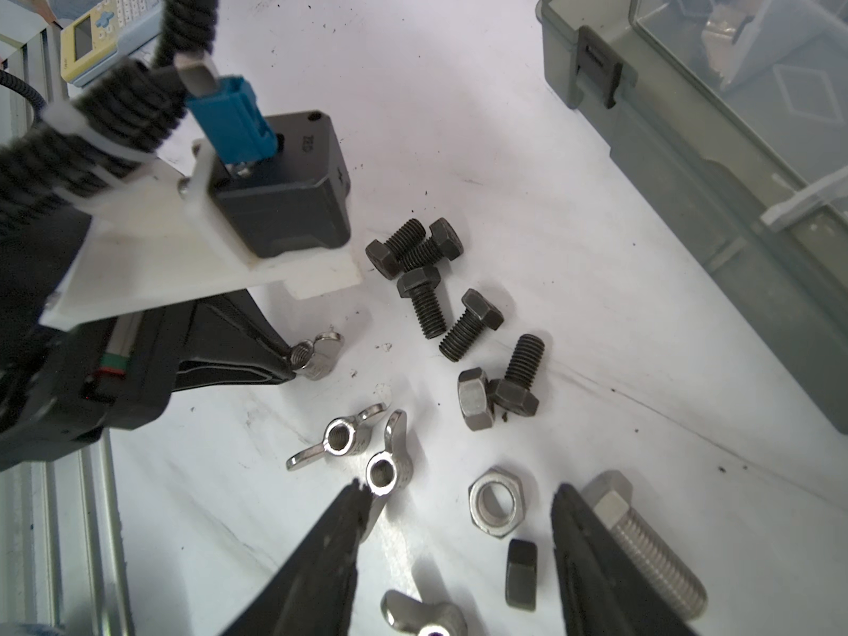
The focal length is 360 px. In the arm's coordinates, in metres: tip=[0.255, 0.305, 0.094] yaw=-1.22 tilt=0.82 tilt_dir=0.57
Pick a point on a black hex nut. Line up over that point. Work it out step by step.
Black hex nut: at (522, 555)
Going straight down, the gripper lands at: (487, 472)
Offset right in the image ≈ 0.014 m
Offset up in the image ≈ -0.029 m
Image right, in the arm's axes = (cos(yaw), sin(yaw)) = (cos(-1.22), sin(-1.22)) = (0.344, -0.939)
Image up, in the arm's axes = (-sin(yaw), cos(yaw)) = (0.939, 0.344)
Move = offset right × image right + offset up × image up = 0.014 × (0.344, -0.939) + (-0.029) × (0.939, 0.344) = (-0.022, -0.023) m
Goal = tip + move = (0.255, 0.305) + (-0.022, -0.023) = (0.233, 0.282) m
Length of the move = √((-0.022)² + (-0.023)²) = 0.032 m
Lined up before moving (within 0.02 m)? 0.032 ≥ 0.02, so no
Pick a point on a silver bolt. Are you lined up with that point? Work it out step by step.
Silver bolt: at (607, 493)
Going straight down, the gripper lands at: (487, 472)
Offset right in the image ≈ 0.048 m
Offset up in the image ≈ -0.006 m
Image right, in the arm's axes = (cos(yaw), sin(yaw)) = (cos(-1.22), sin(-1.22)) = (0.344, -0.939)
Image up, in the arm's axes = (-sin(yaw), cos(yaw)) = (0.939, 0.344)
Move = offset right × image right + offset up × image up = 0.048 × (0.344, -0.939) + (-0.006) × (0.939, 0.344) = (0.011, -0.047) m
Goal = tip + move = (0.255, 0.305) + (0.011, -0.047) = (0.266, 0.258) m
Length of the move = √(0.011² + (-0.047)²) = 0.048 m
Lined up (within 0.02 m)? 0.048 ≥ 0.02, so no
